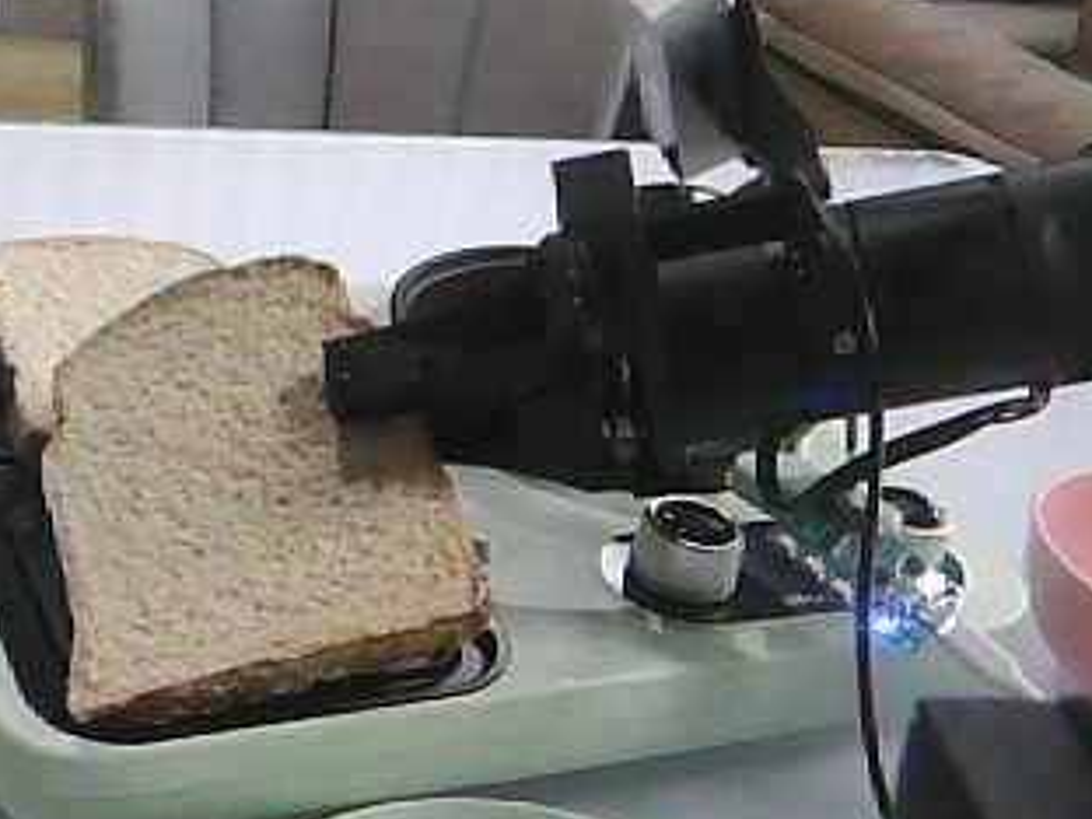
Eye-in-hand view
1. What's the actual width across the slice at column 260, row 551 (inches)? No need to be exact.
4 in
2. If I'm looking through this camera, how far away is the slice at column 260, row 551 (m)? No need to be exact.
0.45 m
